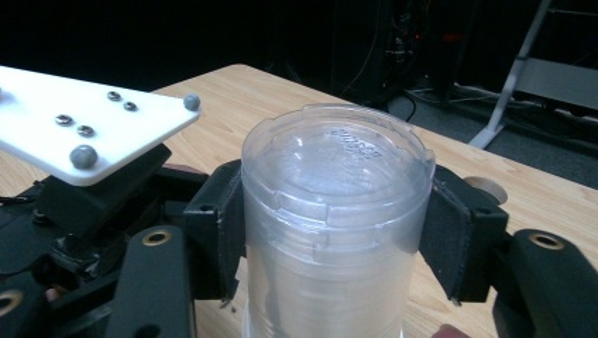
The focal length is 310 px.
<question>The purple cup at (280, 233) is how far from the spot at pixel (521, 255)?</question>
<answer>Purple cup not visible</answer>
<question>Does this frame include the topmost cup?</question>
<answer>Yep</answer>
